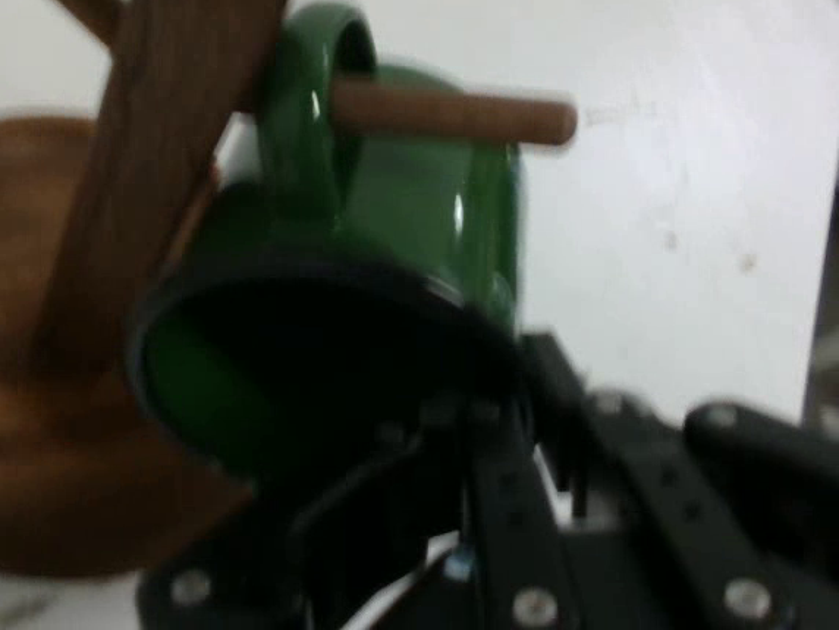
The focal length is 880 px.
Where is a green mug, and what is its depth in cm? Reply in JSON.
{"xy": [342, 332], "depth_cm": 21.6}
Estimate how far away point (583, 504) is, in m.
0.151
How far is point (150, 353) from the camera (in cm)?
18.2
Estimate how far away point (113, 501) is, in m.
0.253
